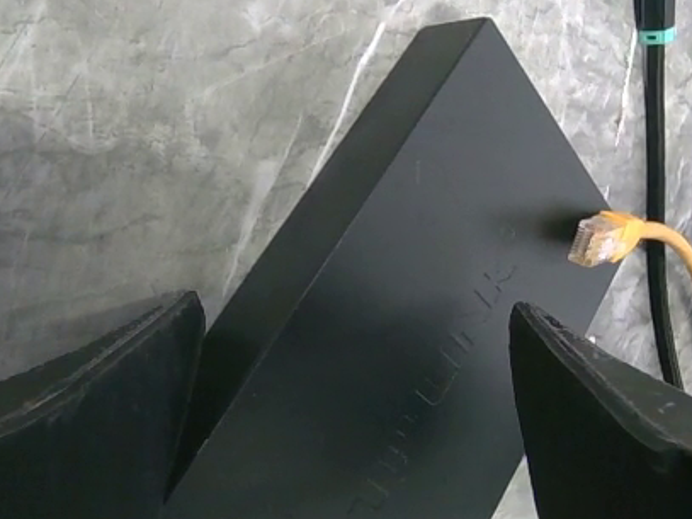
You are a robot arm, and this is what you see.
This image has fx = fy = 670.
Prompt: I want to know how far point (590, 34) is from the camera. [mm]
Response: approx. 230 millimetres

Prompt: I want to know how far point (28, 351) is from the camera. [mm]
Response: approx. 137 millimetres

Prompt: I want to know how far point (34, 310) is from the camera. [mm]
Response: approx. 136 millimetres

Prompt: I want to know how far point (461, 38) is from the camera. [mm]
Response: approx. 165 millimetres

